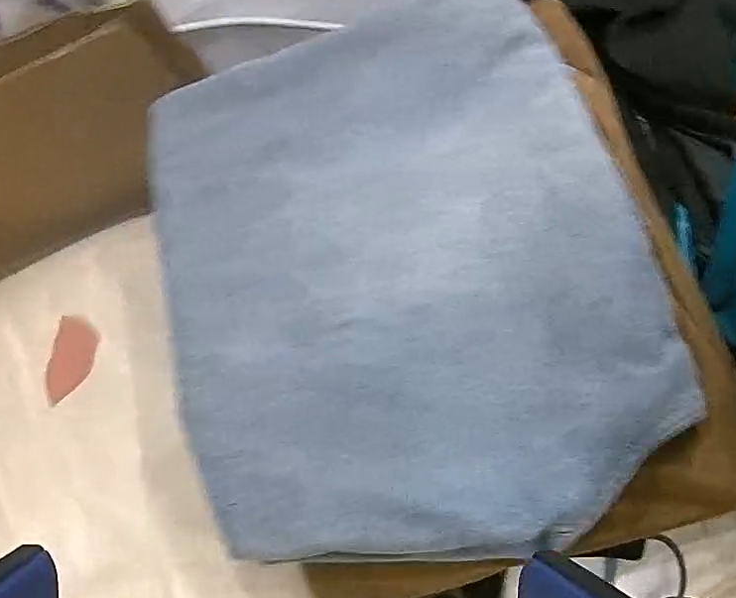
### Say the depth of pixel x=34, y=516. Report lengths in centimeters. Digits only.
51.1

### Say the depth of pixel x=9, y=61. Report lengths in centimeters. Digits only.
48.3

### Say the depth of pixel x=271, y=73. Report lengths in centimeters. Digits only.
42.2

